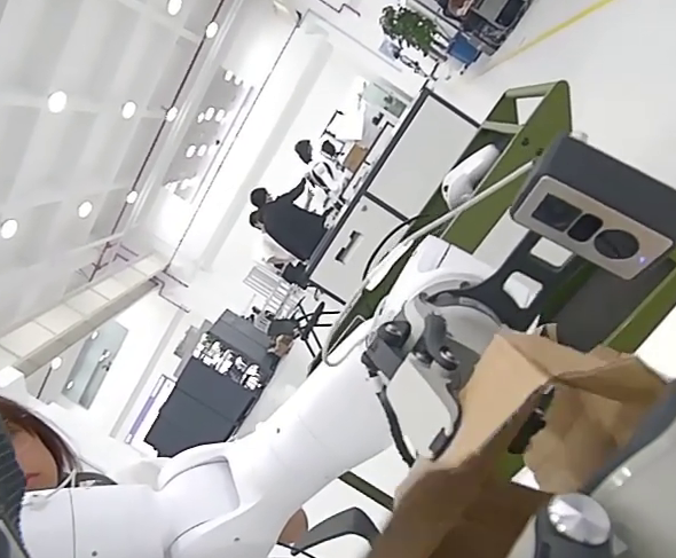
Quick one: depth of pixel (x=448, y=447) (feet)? Answer in a sentence. Its depth is about 0.6 feet.
How far are pixel (x=156, y=356) and pixel (x=96, y=89) from each other (feet)? Tell me briefly. Best guess: 9.0 feet.
pixel (x=57, y=348) further than 34 feet from cam no
What distance is there between pixel (x=249, y=49) and pixel (x=57, y=348) (feet)? Tell me briefly. 12.7 feet
From pixel (x=626, y=148), how far is pixel (x=448, y=447) (feet)? Answer in a sentence. They're about 7.1 feet apart.
